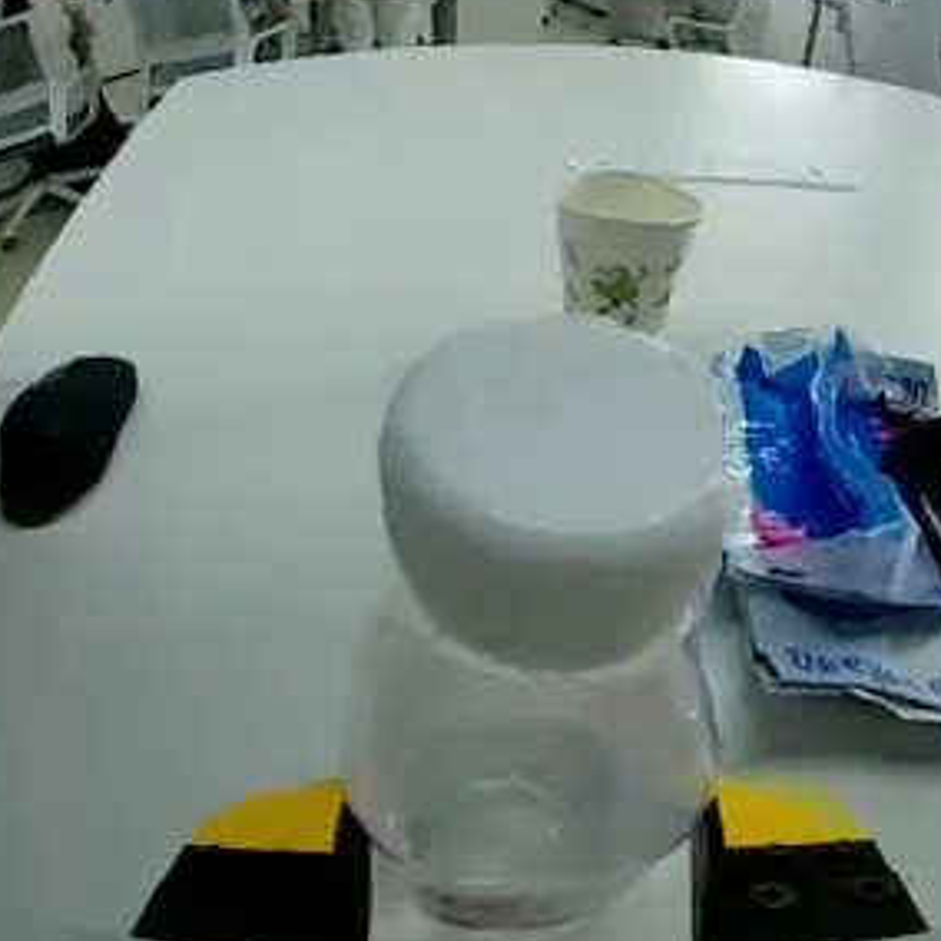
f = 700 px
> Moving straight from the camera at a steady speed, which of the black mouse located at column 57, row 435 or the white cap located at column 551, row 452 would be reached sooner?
the white cap
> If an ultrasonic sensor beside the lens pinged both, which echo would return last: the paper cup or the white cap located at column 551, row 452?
the paper cup
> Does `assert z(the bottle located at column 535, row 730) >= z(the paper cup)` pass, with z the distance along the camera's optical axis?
no
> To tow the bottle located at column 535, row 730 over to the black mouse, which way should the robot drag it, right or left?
left
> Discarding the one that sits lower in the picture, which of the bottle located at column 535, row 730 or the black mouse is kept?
the black mouse
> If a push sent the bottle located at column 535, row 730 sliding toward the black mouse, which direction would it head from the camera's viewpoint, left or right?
left
